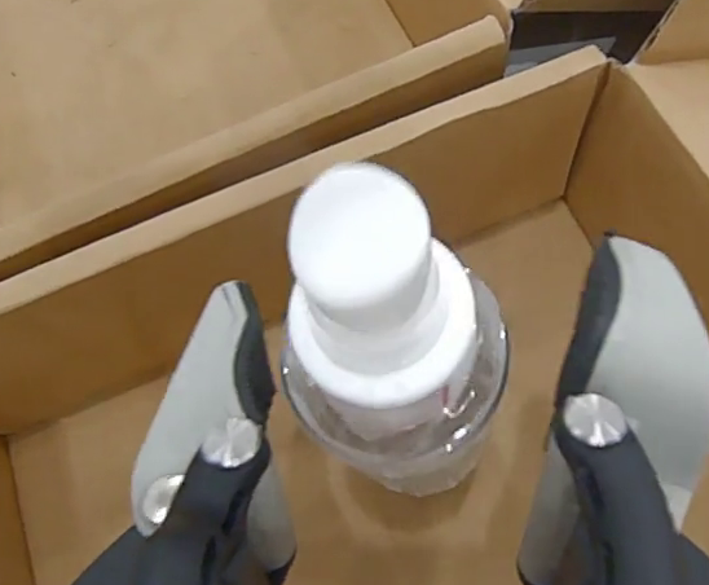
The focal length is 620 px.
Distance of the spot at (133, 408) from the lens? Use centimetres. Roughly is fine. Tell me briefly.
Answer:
About 21cm from the camera.
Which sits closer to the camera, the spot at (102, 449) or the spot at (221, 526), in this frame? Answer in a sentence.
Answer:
It's the spot at (221, 526).
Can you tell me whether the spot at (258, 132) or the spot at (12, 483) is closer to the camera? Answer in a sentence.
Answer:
That's the spot at (258, 132).
